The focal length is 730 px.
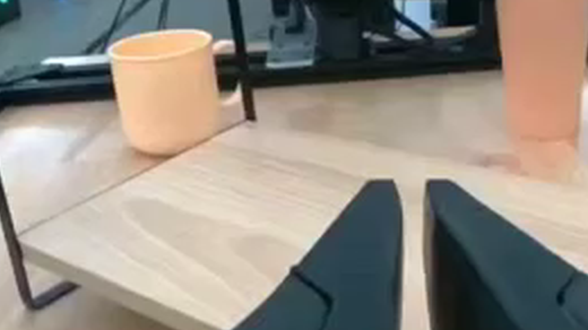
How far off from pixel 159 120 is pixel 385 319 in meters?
0.546

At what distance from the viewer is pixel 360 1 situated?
2.445 ft

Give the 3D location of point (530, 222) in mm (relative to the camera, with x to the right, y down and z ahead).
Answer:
(122, 29, 373)

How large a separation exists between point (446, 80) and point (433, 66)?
34mm

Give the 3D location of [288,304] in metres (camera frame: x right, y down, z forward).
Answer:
(0.000, 0.013, 0.070)

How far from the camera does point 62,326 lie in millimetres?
417

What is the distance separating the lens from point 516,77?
0.562 meters

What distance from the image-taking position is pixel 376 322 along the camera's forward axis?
2.60 inches

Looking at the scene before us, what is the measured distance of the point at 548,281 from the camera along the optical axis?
0.073 m

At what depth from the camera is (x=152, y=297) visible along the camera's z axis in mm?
354

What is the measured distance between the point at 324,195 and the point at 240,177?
63 millimetres

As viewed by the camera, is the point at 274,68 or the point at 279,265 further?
the point at 274,68

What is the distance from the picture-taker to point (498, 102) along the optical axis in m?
0.655

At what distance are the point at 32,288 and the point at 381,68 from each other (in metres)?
0.428

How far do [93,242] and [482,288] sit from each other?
0.356 meters

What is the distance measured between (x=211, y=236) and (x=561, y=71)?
1.017ft

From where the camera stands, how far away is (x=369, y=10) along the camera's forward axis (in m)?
0.759

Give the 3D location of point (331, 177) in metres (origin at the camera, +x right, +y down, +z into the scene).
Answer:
(0.024, 0.007, 0.450)

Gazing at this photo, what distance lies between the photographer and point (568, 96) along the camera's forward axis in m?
0.559
